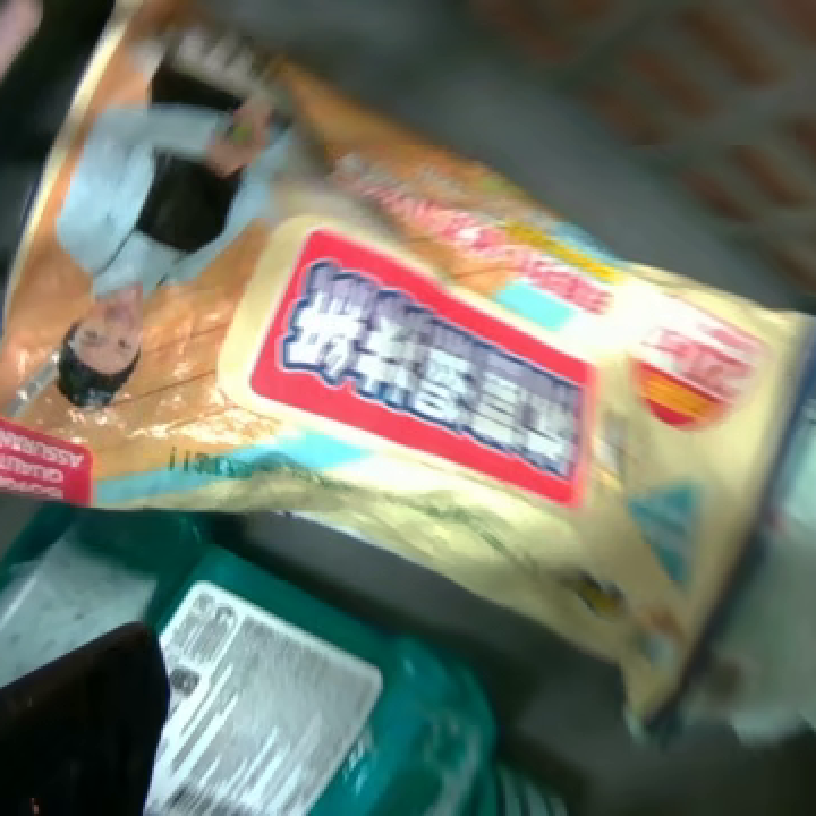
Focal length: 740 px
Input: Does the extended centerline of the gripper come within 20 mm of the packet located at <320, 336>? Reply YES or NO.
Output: NO
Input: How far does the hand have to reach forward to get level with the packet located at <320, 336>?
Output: The fingertips would draw even with the packet located at <320, 336> after a forward move of 94 mm.
